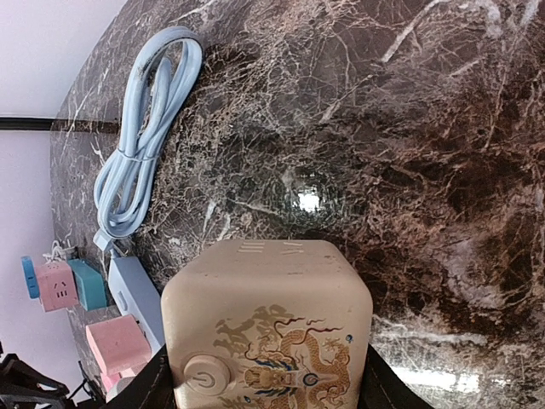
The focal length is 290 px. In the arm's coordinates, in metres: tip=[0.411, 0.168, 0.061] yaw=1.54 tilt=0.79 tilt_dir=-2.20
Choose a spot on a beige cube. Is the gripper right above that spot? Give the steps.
Beige cube: at (268, 324)
Spot straight below the gripper: (265, 353)
Offset right in the image: about 0.017 m
Offset up in the image: about 0.024 m
Image right, in the arm's axes = (cos(yaw), sin(yaw)) = (cos(1.54), sin(1.54)) = (0.031, 1.000)
Image up, in the arm's axes = (-sin(yaw), cos(yaw)) = (-1.000, 0.031)
Move = offset right * image right + offset up * image up = 0.017 * (0.031, 1.000) + 0.024 * (-1.000, 0.031) = (-0.023, 0.018) m
Target = tip + move = (0.411, 0.168) + (-0.023, 0.018) = (0.388, 0.186) m
Distance to move = sqrt((-0.023)^2 + 0.018^2) = 0.029 m
Lined up (within 0.02 m)? 0.029 >= 0.02, so no
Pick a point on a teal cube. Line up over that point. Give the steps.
Teal cube: at (86, 284)
Spot straight below the gripper: (265, 353)
Offset right in the image: about -0.337 m
Offset up in the image: about -0.060 m (as if seen from straight overhead; perspective puts the point's pixel above the landing spot)
Image right, in the arm's axes = (cos(yaw), sin(yaw)) = (cos(1.54), sin(1.54)) = (0.031, 1.000)
Image up, in the arm's axes = (-sin(yaw), cos(yaw)) = (-1.000, 0.031)
Move = offset right * image right + offset up * image up = -0.337 * (0.031, 1.000) + (-0.060) * (-1.000, 0.031) = (0.050, -0.339) m
Target = tip + move = (0.411, 0.168) + (0.050, -0.339) = (0.461, -0.171) m
Distance to move = sqrt(0.050^2 + (-0.339)^2) = 0.343 m
Lined up before moving (within 0.02 m)? 0.343 >= 0.02, so no
